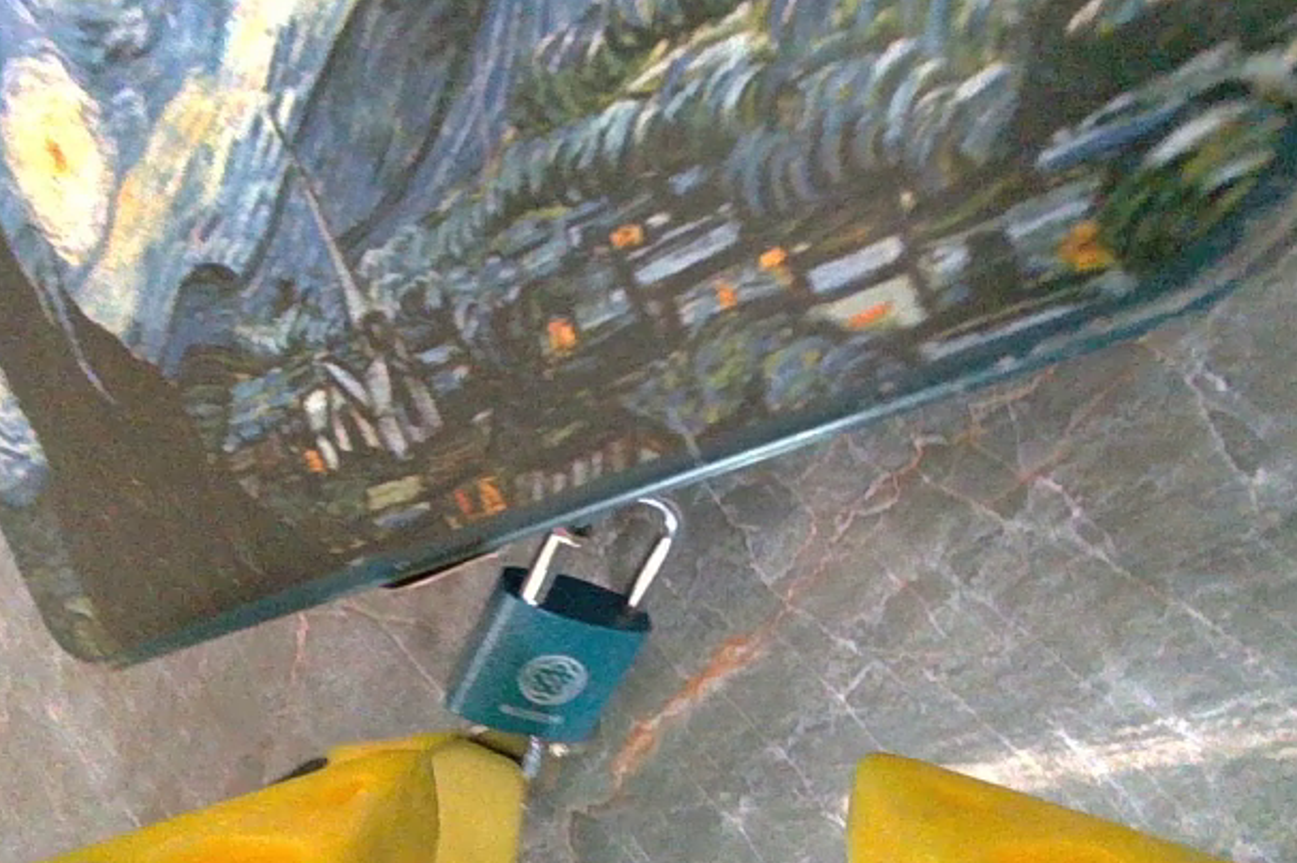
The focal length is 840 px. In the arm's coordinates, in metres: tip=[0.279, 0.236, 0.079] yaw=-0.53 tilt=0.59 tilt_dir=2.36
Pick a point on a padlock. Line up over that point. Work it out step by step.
Padlock: pixel (548, 654)
Where the gripper would land: (843, 590)
Gap right in the image ≈ -0.029 m
Gap up in the image ≈ 0.000 m
Image right, in the arm's axes = (cos(yaw), sin(yaw)) = (cos(-0.53), sin(-0.53)) = (0.863, -0.506)
Image up, in the arm's axes = (-sin(yaw), cos(yaw)) = (0.506, 0.863)
Move = gap right × image right + gap up × image up = -0.029 × (0.863, -0.506) + 0.000 × (0.506, 0.863) = (-0.025, 0.015) m
Target = tip + move = (0.279, 0.236) + (-0.025, 0.015) = (0.254, 0.251) m
Distance to move = √((-0.025)² + 0.015²) = 0.029 m
Lined up to begin with (within 0.02 m)? 0.029 ≥ 0.02, so no
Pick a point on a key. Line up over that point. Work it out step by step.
Key: pixel (530, 752)
Where the gripper would land: (843, 590)
Gap right in the image ≈ -0.038 m
Gap up in the image ≈ -0.024 m
Image right, in the arm's axes = (cos(yaw), sin(yaw)) = (cos(-0.53), sin(-0.53)) = (0.863, -0.506)
Image up, in the arm's axes = (-sin(yaw), cos(yaw)) = (0.506, 0.863)
Move = gap right × image right + gap up × image up = -0.038 × (0.863, -0.506) + (-0.024) × (0.506, 0.863) = (-0.045, -0.001) m
Target = tip + move = (0.279, 0.236) + (-0.045, -0.001) = (0.234, 0.235) m
Distance to move = √((-0.045)² + (-0.001)²) = 0.045 m
Lined up to begin with (within 0.02 m)? 0.045 ≥ 0.02, so no
